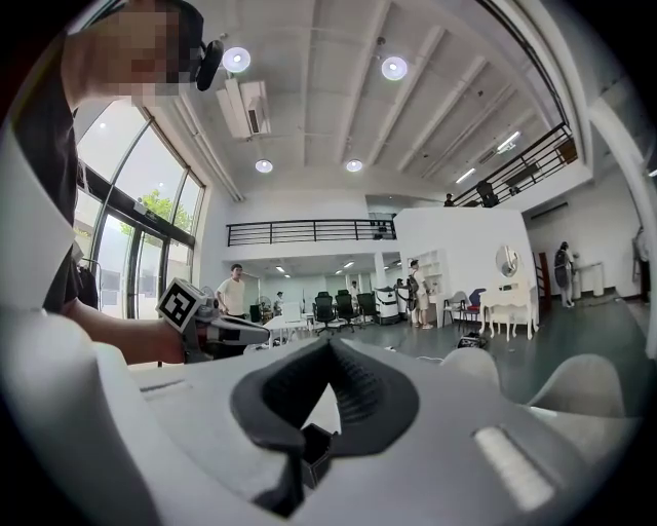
> From this vantage point, how far off is the spot at (450, 310)?
3.00 m
> Which object lies further away from the lens, the spot at (284, 237) or the spot at (373, 174)?
the spot at (373, 174)
> Camera-to-spot at (398, 127) range?
4.29 m
> Camera-to-spot at (281, 225) range?
5.27 m
> Which is nearest the camera out of the spot at (418, 357) and the spot at (248, 197)?
the spot at (418, 357)
